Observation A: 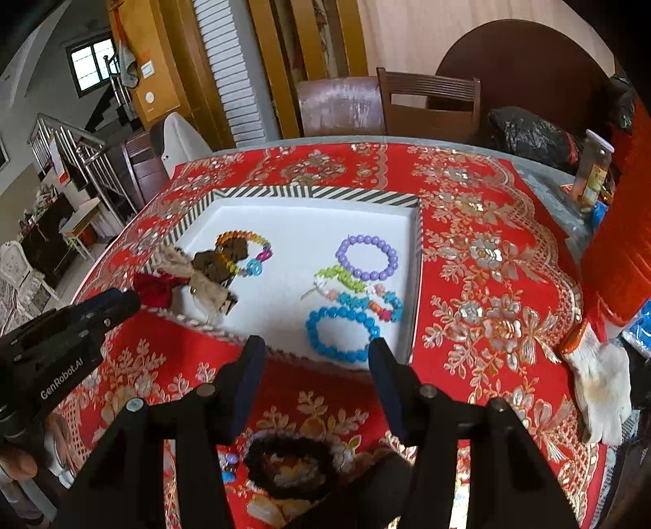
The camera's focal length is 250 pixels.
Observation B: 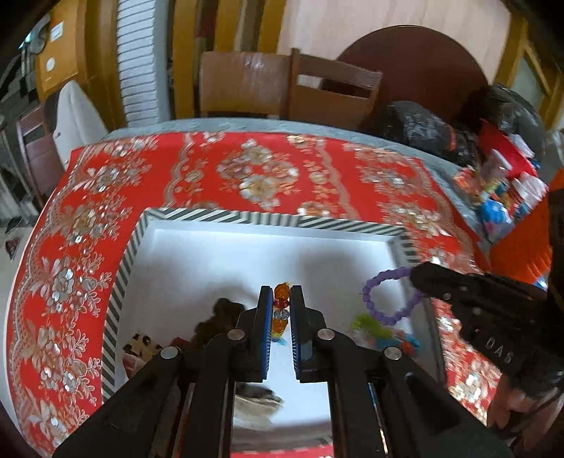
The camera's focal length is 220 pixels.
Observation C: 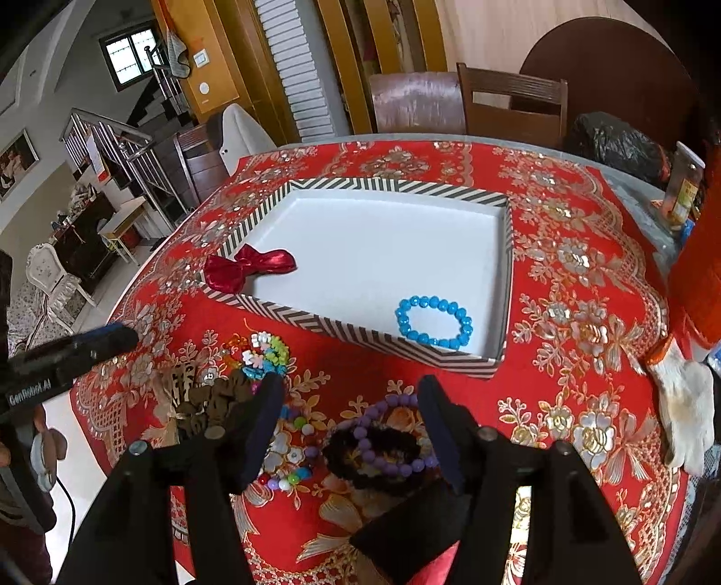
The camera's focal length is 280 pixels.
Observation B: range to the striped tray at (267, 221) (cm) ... 24
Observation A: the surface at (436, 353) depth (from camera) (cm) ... 19
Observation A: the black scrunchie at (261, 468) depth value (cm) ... 14
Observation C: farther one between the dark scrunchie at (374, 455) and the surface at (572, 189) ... surface at (572, 189)
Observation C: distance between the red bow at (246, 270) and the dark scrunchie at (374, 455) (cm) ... 23
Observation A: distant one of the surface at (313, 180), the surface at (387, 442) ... surface at (313, 180)
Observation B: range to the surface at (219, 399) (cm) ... 4
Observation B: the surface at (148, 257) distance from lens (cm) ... 21
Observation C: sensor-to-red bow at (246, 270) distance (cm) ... 29
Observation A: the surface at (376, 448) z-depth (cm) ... 15
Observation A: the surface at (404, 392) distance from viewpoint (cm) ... 8
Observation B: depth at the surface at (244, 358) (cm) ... 7
